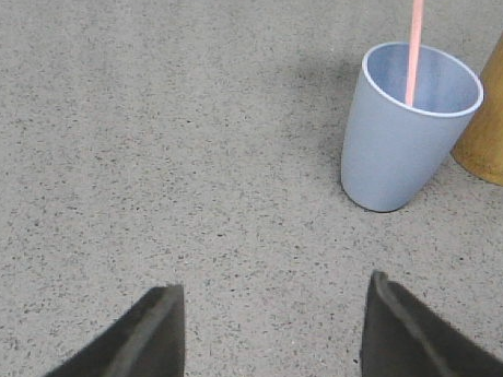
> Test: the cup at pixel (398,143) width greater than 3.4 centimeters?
yes
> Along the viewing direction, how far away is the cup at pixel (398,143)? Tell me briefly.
Roughly 33.6 centimeters from the viewpoint.
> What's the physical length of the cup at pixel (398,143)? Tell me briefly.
11.6 centimeters end to end.
